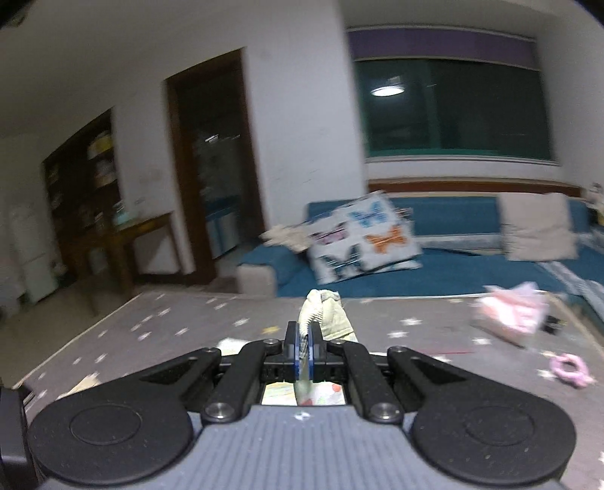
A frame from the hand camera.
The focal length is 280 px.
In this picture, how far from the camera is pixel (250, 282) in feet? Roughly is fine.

about 5 feet

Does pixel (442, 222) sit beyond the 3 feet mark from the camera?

yes

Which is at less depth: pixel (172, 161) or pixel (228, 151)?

pixel (172, 161)

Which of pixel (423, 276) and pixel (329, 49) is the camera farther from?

pixel (329, 49)

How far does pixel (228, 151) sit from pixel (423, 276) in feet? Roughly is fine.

about 11 feet

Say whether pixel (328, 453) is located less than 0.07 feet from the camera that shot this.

no

